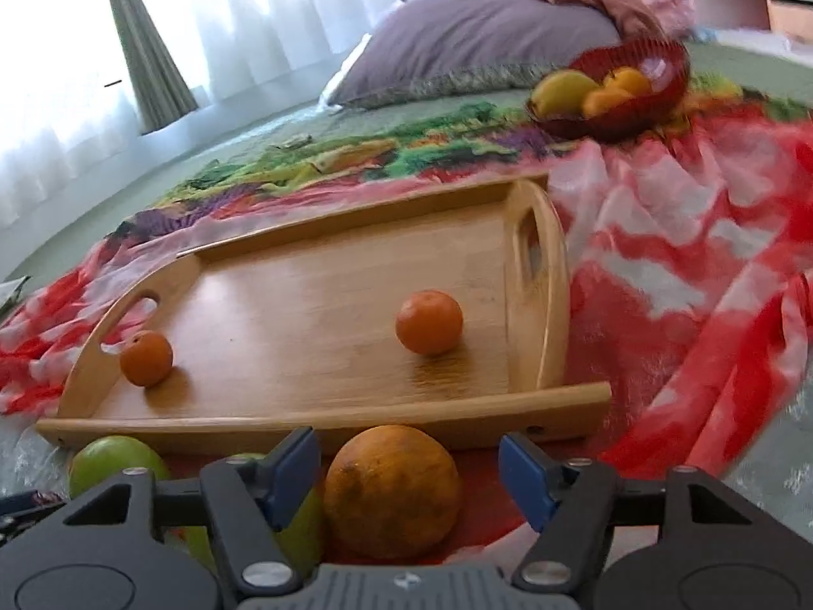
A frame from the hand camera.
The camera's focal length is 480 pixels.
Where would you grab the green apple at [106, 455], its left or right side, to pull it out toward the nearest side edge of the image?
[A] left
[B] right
A
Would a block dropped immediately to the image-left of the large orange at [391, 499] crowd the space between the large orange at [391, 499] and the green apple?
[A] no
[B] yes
B
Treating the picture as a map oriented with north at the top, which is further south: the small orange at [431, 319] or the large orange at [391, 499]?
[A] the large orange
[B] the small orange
A
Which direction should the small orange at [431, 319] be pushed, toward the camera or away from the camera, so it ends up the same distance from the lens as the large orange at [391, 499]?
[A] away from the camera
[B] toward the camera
B
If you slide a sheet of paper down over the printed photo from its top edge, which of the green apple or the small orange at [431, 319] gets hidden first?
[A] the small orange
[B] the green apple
A
